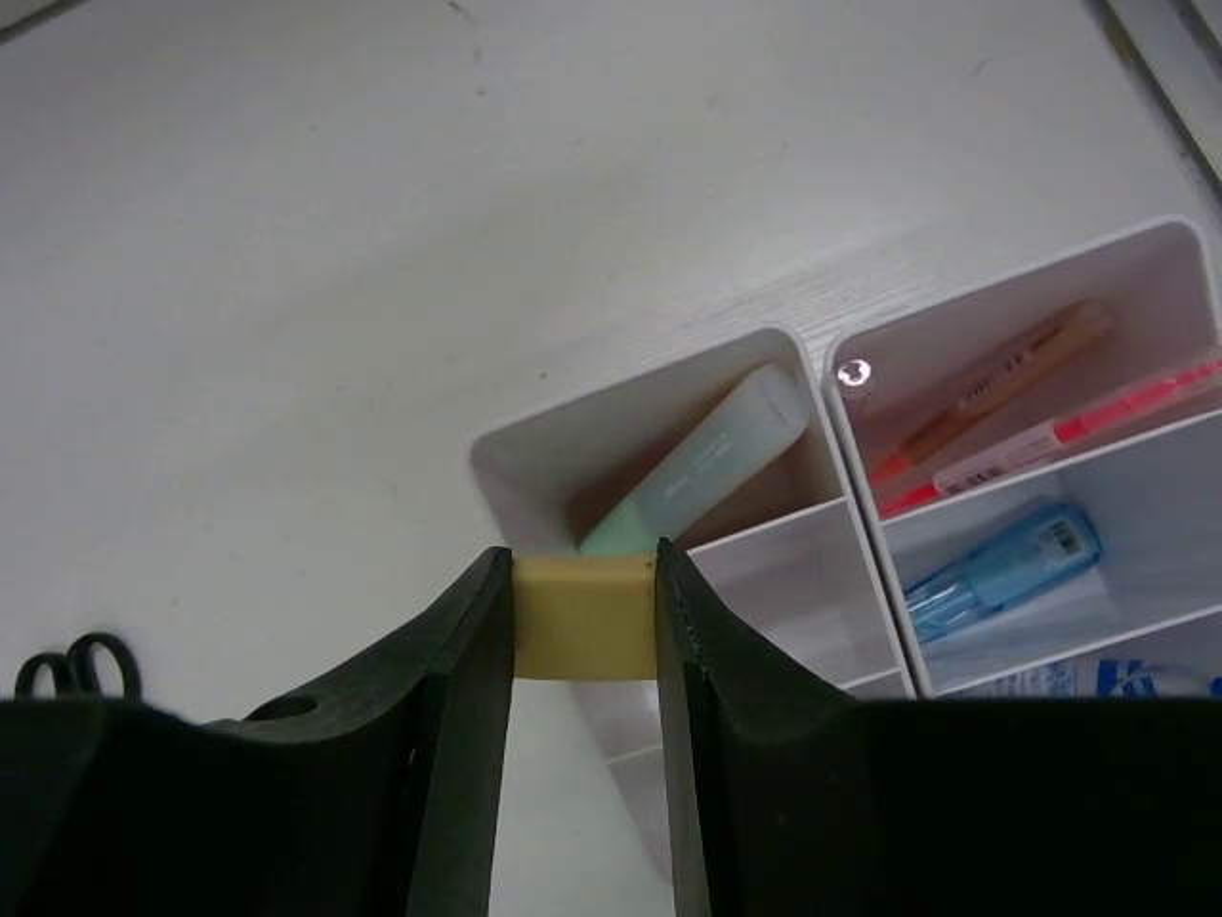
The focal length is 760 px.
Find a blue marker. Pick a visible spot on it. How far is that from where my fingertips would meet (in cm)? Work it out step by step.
Where the fingertips would meet: pixel (588, 561), depth ≈ 14.9 cm
Blue marker: pixel (1051, 545), depth ≈ 27.9 cm
Ahead = object depth - fingertip depth = 27.9 - 14.9 = 13.0 cm
Right of the fingertips ≈ 16.8 cm
Down from the fingertips ≈ 1.1 cm
Distance = √(ahead² + right² + down²) = √(13.0² + 16.8² + 1.1²) = 21.3 cm
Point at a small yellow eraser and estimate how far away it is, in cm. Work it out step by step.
Location: (583, 610)
Edges: (583, 559), (585, 680)
Size in the image = √((585 - 583)² + (680 - 559)²) = 121 px
True size ≈ 2.2 cm
Depth = focal length × true size / size in the image = 760 × 2.2 / 121 = 13.8 cm
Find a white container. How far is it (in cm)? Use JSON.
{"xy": [1148, 488], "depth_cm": 23.5}
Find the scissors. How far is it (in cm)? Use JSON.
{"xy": [73, 673], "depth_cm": 36.0}
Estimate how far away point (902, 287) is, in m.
0.325
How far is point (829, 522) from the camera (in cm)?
22.0
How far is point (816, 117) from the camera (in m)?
0.343
